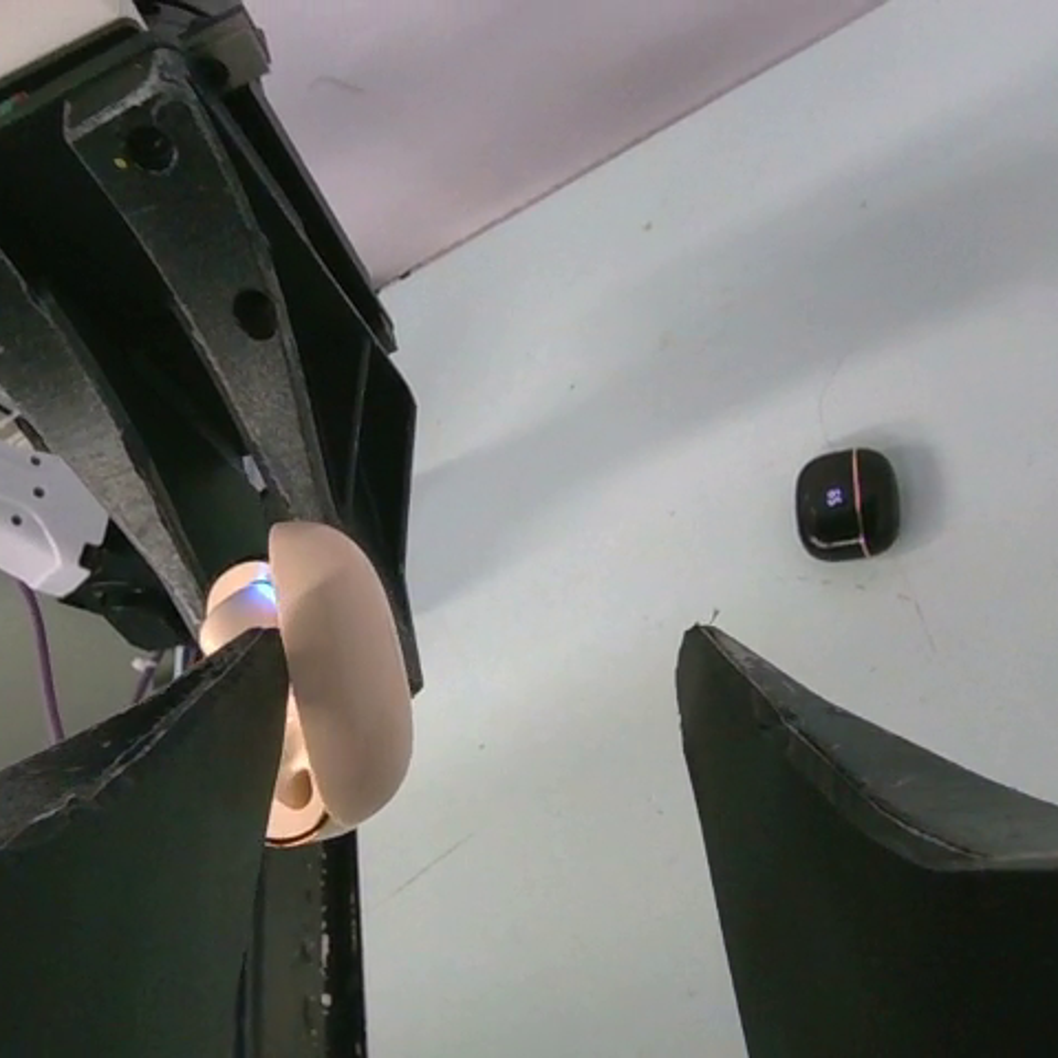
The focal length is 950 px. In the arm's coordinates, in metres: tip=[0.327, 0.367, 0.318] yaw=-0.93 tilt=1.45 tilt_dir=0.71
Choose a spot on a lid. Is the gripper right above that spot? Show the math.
Lid: at (342, 662)
Where the gripper would land: (860, 919)
Offset right in the picture ≈ -0.027 m
Offset up in the picture ≈ 0.001 m
Picture right, in the arm's axes = (cos(yaw), sin(yaw)) = (cos(-0.93), sin(-0.93)) = (0.598, -0.802)
Picture up, in the arm's axes = (-sin(yaw), cos(yaw)) = (0.802, 0.598)
Move = offset right × picture right + offset up × picture up = -0.027 × (0.598, -0.802) + 0.001 × (0.802, 0.598) = (-0.015, 0.022) m
New position = tip + move = (0.327, 0.367) + (-0.015, 0.022) = (0.312, 0.389) m
Distance to move = √((-0.015)² + 0.022²) = 0.027 m
Lined up (within 0.02 m)? 0.027 ≥ 0.02, so no
